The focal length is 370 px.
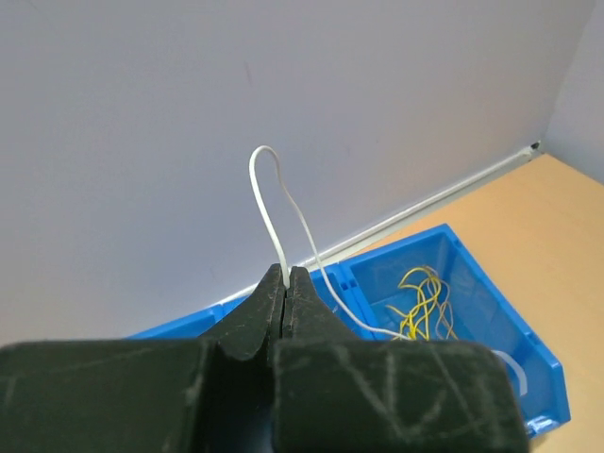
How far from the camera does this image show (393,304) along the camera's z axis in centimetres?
52.8

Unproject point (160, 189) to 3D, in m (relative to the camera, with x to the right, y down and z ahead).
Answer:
(-0.165, -0.049, 0.422)

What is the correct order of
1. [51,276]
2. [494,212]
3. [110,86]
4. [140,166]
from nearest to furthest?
[110,86], [140,166], [51,276], [494,212]

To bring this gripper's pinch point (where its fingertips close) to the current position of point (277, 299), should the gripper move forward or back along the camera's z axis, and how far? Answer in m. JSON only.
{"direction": "back", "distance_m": 0.044}

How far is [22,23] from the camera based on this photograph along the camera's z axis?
10.94 inches

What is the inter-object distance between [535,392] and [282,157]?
1.272 ft

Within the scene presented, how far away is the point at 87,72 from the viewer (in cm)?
31.7

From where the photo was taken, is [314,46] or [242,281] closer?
[314,46]

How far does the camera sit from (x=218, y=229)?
1.640 ft

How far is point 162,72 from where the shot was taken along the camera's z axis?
0.344m

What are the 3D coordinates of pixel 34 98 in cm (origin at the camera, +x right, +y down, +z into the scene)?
(-23.1, -11.4, 31.2)

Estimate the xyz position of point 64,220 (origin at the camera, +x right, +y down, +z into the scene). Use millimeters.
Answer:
(-258, -12, 392)

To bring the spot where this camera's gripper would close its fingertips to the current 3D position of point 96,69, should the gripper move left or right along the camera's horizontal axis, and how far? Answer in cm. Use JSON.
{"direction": "left", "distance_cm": 17.6}

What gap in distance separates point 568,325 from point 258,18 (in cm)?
52.4

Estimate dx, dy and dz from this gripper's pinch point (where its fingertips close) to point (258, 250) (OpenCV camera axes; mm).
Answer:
(-65, 12, 410)

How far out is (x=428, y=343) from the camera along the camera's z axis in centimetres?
3.5

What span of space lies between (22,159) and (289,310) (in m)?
0.361

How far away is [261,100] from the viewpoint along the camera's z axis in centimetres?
40.8

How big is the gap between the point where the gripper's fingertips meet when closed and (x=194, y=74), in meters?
0.288

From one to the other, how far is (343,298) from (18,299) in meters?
0.381

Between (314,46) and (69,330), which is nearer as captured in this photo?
(314,46)

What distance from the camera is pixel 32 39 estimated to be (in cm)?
28.7

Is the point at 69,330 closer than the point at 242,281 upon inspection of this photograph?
Yes

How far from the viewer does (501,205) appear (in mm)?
628

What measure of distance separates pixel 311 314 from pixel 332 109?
0.405 m

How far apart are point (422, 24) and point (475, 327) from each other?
0.377m

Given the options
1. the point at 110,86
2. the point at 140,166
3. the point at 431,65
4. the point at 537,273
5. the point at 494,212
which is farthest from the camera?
the point at 494,212
